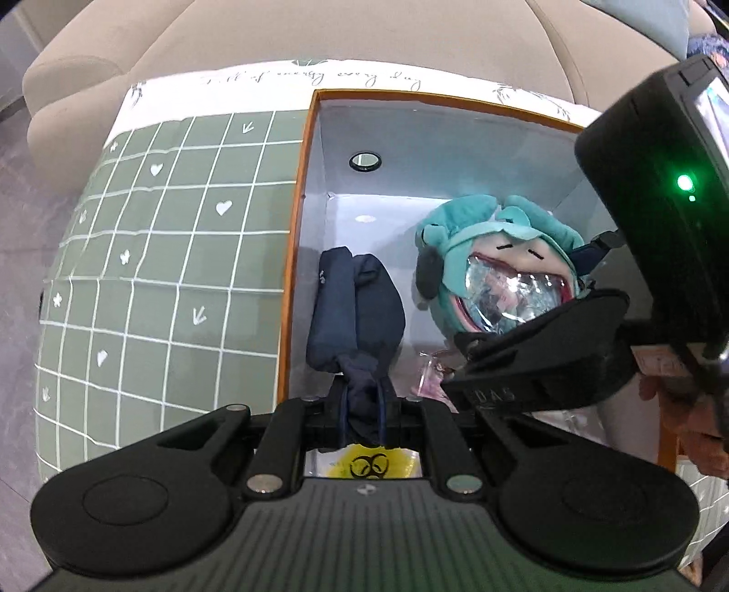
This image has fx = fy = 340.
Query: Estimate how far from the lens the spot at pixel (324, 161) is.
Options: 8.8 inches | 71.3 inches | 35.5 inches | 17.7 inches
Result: 8.8 inches
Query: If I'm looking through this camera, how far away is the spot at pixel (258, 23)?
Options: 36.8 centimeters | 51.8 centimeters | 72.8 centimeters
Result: 36.8 centimeters
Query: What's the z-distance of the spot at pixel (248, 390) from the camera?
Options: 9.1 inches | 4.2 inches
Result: 9.1 inches
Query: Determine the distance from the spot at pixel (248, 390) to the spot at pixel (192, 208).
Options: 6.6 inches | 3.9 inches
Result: 6.6 inches
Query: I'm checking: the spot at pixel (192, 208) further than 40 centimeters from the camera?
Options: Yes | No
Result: No
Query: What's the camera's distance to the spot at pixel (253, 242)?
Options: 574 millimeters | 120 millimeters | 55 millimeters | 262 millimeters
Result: 262 millimeters
